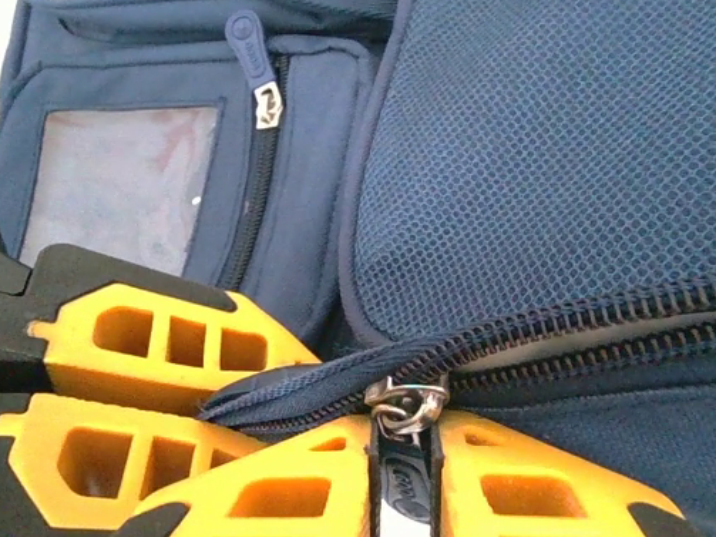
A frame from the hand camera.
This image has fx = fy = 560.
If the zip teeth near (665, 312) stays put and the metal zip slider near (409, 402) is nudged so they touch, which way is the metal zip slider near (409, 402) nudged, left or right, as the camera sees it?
right
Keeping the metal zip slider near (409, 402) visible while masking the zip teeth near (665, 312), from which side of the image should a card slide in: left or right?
right
